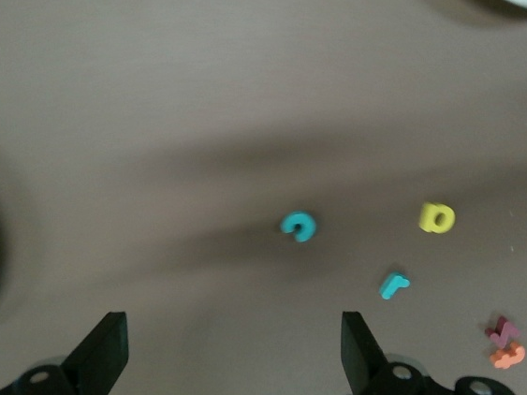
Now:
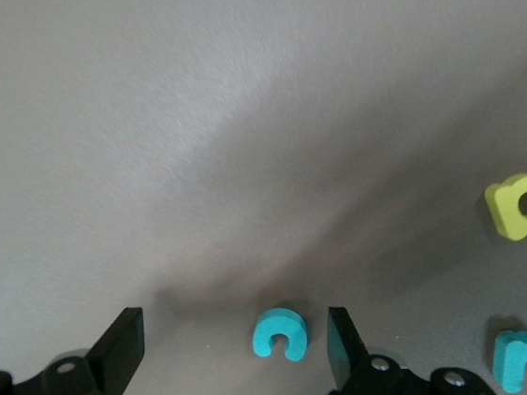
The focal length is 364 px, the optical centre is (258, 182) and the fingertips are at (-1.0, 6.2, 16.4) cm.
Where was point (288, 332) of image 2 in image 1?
[304, 223]
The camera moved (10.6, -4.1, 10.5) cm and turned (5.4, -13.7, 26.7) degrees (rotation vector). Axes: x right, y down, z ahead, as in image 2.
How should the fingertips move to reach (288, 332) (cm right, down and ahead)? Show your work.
In image 1: (304, 223)
Lens distortion: small
Corrected for the turn = (304, 223) rotated by (-5.4, 13.7, -26.7) degrees = (418, 213)
Parallax in x = 418 − 288 = 130 px
Pixels from centre = 418 − 258 = 160 px
Depth = (focal length × move right − pixels from centre × move ahead) / parallax = (364 × 10.6 − 160 × 10.5) / 130 = (3858.4 − 1680) / 130 = 2178.4 / 130 = 16.8 cm
Right of the camera = (x − centre x) × depth / focal length = (288 − 258) × 16.8 / 364 = 1.4 cm
Down from the camera = (y − centre y) × depth / focal length = (332 − 182) × 16.8 / 364 = 6.9 cm
From the fingertips = (right, down, depth) − fingertips = (1.4, 6.9, 16.8) − (-1.0, 6.2, 16.4) = (2.4, 0.7, 0.4) cm
Between the fingers? maybe
